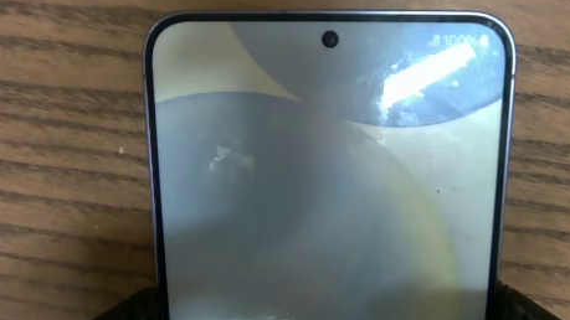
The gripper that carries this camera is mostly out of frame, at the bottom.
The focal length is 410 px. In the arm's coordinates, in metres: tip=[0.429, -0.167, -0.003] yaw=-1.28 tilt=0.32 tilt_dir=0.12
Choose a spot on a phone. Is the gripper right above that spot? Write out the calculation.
Phone: at (329, 194)
Going straight down, the gripper lands at: (313, 312)
Gap right in the picture ≈ 0.004 m
Gap up in the picture ≈ 0.029 m
Picture right, in the arm's axes = (cos(yaw), sin(yaw)) = (cos(-1.28), sin(-1.28)) = (0.287, -0.958)
Picture up, in the arm's axes = (-sin(yaw), cos(yaw)) = (0.958, 0.287)
Move = gap right × picture right + gap up × picture up = 0.004 × (0.287, -0.958) + 0.029 × (0.958, 0.287) = (0.029, 0.004) m
Goal = tip + move = (0.429, -0.167) + (0.029, 0.004) = (0.458, -0.163) m
Length of the move = √(0.029² + 0.004²) = 0.029 m
Lined up (within 0.02 m)? 0.029 ≥ 0.02, so no
